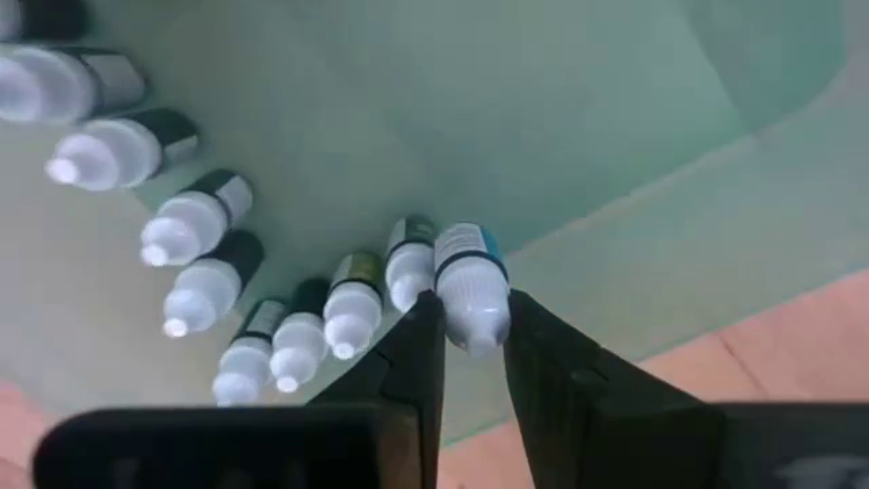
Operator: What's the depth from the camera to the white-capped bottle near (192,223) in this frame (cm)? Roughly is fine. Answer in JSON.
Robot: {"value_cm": 12}
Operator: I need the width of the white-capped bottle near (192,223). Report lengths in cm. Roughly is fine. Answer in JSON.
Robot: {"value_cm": 2}
